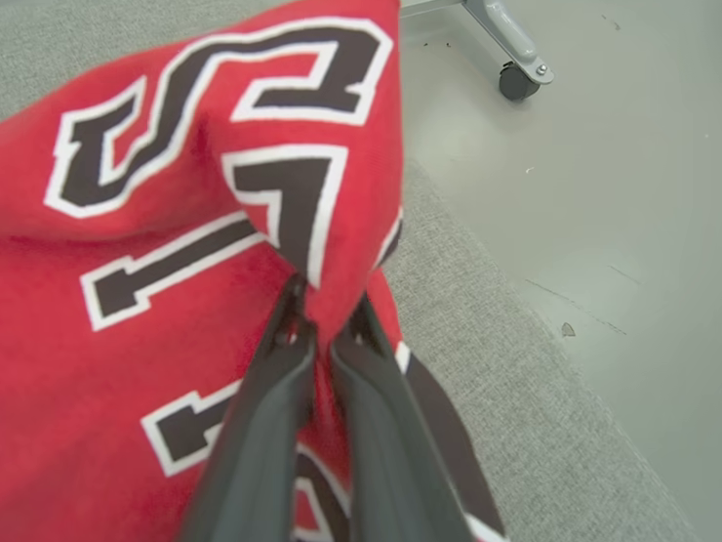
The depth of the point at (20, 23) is 229 mm.
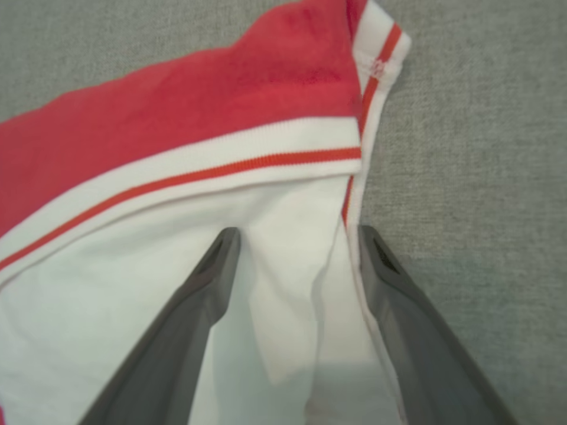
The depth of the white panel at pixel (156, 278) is 106 mm.
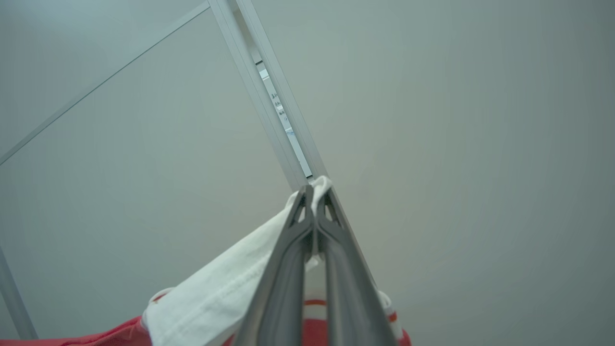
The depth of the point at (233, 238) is 529 mm.
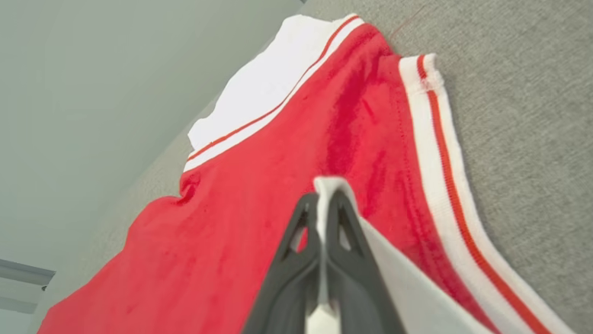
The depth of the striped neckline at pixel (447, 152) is 138 mm.
